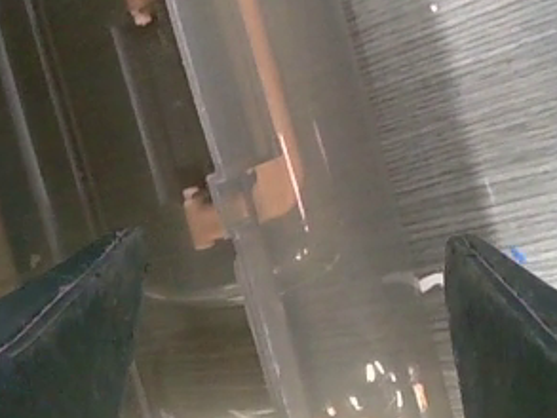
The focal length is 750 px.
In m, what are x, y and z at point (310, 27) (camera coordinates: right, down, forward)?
(0.012, -0.065, 0.265)

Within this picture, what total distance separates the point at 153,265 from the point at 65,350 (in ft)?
0.783

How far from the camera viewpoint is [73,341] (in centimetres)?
10.8

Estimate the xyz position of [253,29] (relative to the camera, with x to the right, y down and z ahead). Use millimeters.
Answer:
(-9, -68, 281)

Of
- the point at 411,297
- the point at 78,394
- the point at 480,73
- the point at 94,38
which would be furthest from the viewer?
the point at 94,38

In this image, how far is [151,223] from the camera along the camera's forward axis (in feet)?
1.105

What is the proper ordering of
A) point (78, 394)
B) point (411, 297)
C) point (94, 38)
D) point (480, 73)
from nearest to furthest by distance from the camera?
point (78, 394) < point (480, 73) < point (411, 297) < point (94, 38)

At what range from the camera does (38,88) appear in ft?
1.190

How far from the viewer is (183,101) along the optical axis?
309 millimetres

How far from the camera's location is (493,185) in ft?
0.799

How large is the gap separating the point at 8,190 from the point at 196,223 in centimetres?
12.8

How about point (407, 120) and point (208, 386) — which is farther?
point (208, 386)

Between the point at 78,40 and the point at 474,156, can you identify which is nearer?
the point at 474,156

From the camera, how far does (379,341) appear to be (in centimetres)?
28.3

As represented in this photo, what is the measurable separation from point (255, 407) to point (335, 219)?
3.96 inches

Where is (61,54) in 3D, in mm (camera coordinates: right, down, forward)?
(-101, -73, 348)

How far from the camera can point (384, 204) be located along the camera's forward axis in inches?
10.47

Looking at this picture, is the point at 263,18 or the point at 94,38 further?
the point at 94,38

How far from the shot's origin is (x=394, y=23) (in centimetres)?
25.1

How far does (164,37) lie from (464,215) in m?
0.144

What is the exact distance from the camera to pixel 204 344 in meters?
0.337

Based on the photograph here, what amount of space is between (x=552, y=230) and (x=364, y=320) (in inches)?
3.19

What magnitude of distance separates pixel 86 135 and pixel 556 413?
297 millimetres
